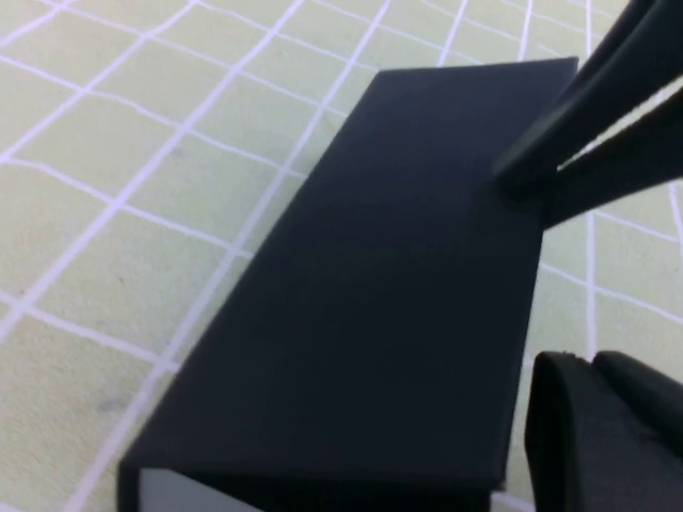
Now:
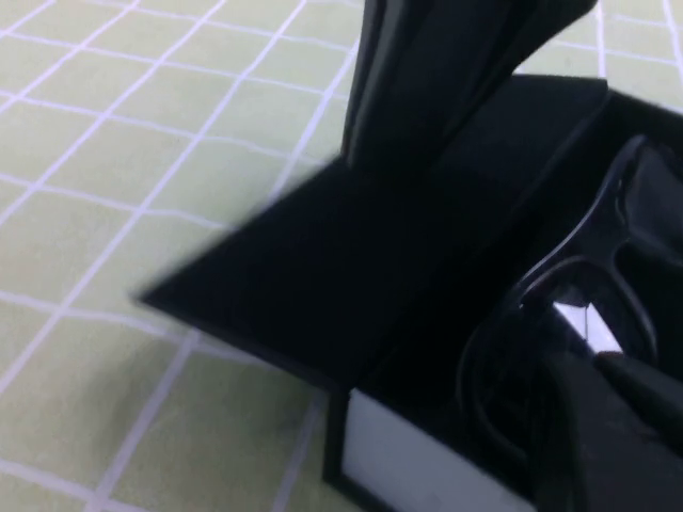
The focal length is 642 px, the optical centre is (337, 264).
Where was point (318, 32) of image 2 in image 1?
[238, 4]
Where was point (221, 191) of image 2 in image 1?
[97, 151]
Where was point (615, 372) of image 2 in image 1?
on the gripper
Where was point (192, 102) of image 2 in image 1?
[86, 54]
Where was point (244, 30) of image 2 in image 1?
out of view
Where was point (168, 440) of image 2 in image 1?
out of view
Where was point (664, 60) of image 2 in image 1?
hidden
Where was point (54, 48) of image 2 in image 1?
out of view
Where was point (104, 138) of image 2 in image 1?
out of view
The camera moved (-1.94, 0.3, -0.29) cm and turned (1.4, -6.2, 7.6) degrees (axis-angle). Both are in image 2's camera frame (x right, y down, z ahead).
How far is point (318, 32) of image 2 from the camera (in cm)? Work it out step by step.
In image 1: (238, 4)
Lens distortion: small
Corrected for the turn = (238, 4) rotated by (-1.4, 6.2, -7.6) degrees = (277, 36)
Disparity in x = 277 − 318 = -41 px
Pixels from centre = 277 − 337 = -60 px
Depth = (focal length × move right − pixels from centre × move ahead) / disparity = (642 × (-1.94) − (-60) × (-0.29)) / (-41) = (-1245.48 − 17.4) / (-41) = -1262.88 / (-41) = 30.8 cm
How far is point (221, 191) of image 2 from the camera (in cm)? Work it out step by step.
In image 1: (97, 151)
Lens distortion: small
Corrected for the turn = (97, 151) rotated by (-1.4, 6.2, -7.6) degrees = (163, 198)
Disparity in x = 163 − 221 = -58 px
Pixels from centre = 163 − 337 = -174 px
Depth = (focal length × move right − pixels from centre × move ahead) / disparity = (642 × (-1.94) − (-174) × (-0.29)) / (-58) = (-1245.48 − 50.46) / (-58) = -1295.94 / (-58) = 22.3 cm
